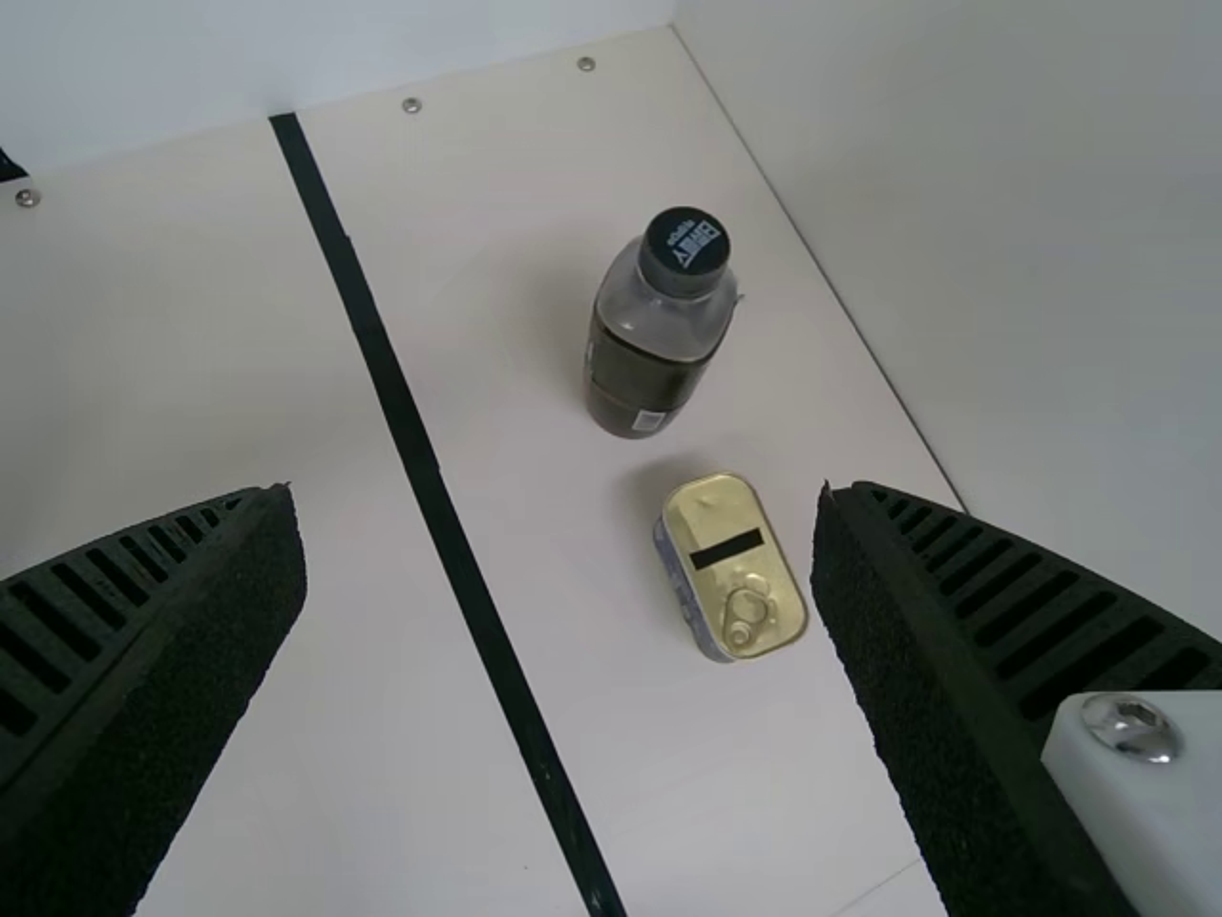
- the can near (739, 597) longest dimension (centimeters): 10.0
- the black cap near (684, 247) span across (centimeters): 3.8
- the bottle near (669, 295) width estimate (centimeters): 6.5
- the black cap near (684, 247) distance to camera (centimeters): 33.2
